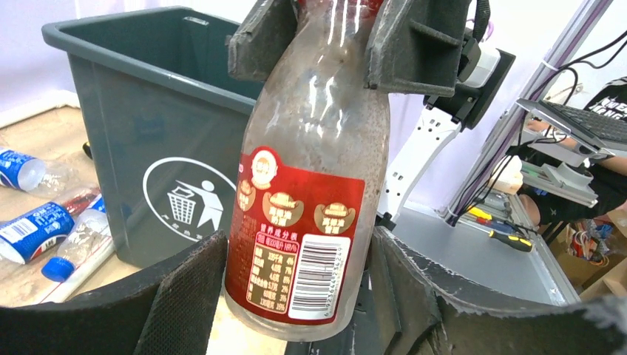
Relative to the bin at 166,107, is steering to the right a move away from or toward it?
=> Away from.
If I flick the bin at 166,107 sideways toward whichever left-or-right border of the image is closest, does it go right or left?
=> Left.
